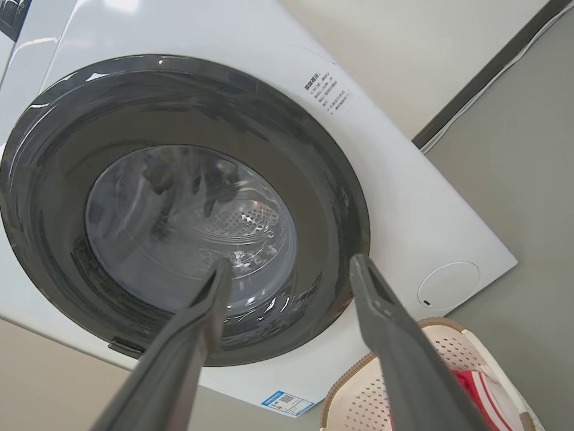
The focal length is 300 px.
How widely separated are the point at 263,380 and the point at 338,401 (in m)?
0.179

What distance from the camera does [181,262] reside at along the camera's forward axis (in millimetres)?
495

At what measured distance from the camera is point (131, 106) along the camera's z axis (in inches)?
12.25

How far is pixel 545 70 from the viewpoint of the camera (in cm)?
64.7

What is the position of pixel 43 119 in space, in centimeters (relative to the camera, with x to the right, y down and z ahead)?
(-27.0, -10.6, 31.6)

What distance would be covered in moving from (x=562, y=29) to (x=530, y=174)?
426 millimetres

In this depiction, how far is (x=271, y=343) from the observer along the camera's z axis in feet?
1.651

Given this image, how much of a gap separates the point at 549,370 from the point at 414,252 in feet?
0.777

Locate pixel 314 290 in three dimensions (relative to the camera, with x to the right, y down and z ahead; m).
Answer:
(0.041, 0.114, 0.443)

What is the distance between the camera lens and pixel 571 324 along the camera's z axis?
390 mm

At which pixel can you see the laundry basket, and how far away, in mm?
(360, 404), 497 mm

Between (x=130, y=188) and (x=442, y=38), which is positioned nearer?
(x=130, y=188)

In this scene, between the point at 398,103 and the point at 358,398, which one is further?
the point at 398,103

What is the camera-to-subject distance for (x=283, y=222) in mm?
424

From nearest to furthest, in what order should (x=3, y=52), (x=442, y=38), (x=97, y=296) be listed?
(x=3, y=52) → (x=97, y=296) → (x=442, y=38)

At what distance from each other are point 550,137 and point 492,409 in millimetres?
512

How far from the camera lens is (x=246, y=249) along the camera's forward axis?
47.9 centimetres

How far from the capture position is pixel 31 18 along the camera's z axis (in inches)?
12.17
